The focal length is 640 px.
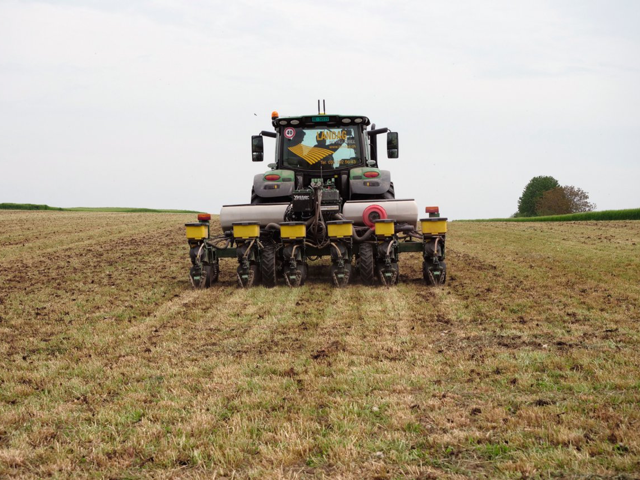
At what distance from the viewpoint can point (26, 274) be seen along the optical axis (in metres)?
14.1

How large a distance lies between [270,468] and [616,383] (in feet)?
9.81

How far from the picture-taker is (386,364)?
5.94 metres

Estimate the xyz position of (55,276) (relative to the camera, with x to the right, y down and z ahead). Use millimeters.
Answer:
(-5689, 781, 13717)

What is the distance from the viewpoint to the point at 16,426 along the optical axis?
459 centimetres

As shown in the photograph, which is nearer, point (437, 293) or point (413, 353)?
point (413, 353)

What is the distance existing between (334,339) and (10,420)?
3.45 metres

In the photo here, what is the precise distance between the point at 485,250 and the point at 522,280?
6.28 m

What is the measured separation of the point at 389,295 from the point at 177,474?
6.74 meters

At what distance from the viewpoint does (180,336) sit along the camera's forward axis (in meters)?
7.49

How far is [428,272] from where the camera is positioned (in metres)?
11.3

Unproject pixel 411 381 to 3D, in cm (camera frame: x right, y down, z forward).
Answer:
(77, 119, 536)

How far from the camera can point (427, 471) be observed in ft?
11.8

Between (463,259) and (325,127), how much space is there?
531cm

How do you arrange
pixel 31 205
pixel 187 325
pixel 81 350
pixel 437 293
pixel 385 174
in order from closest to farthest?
pixel 81 350, pixel 187 325, pixel 437 293, pixel 385 174, pixel 31 205

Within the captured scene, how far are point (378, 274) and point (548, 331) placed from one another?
502cm

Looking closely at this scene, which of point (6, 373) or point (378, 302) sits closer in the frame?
point (6, 373)

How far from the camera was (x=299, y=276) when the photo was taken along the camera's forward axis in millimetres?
11249

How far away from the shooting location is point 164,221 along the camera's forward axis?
3113cm

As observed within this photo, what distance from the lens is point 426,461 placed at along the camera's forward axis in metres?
3.75

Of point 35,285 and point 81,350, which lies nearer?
point 81,350

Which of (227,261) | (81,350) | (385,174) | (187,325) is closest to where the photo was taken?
(81,350)

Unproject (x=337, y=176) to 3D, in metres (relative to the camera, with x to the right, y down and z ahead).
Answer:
(0.36, -1.26, 12.69)
